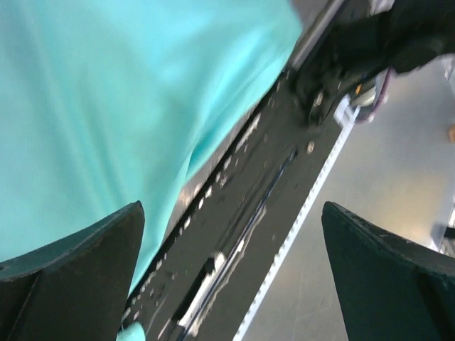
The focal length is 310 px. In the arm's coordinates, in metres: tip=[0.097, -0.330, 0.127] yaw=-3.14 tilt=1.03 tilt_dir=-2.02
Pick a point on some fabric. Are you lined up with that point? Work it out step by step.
Fabric: at (94, 91)
Going straight down, the gripper lands at: (150, 196)
Error right in the image ~ -0.040 m
Error up in the image ~ 0.076 m
Image right, in the arm's axes = (cos(yaw), sin(yaw)) = (cos(-3.14), sin(-3.14)) = (-1.000, -0.002)
Image up, in the arm's axes = (-sin(yaw), cos(yaw)) = (0.002, -1.000)
Move = error right * image right + error up * image up = -0.040 * (-1.000, -0.002) + 0.076 * (0.002, -1.000) = (0.040, -0.076) m
Target = tip + move = (0.097, -0.330) + (0.040, -0.076) = (0.137, -0.406) m
Length of the move = sqrt(0.040**2 + (-0.076)**2) = 0.086 m
Lined up (within 0.02 m)? 0.086 >= 0.02, so no
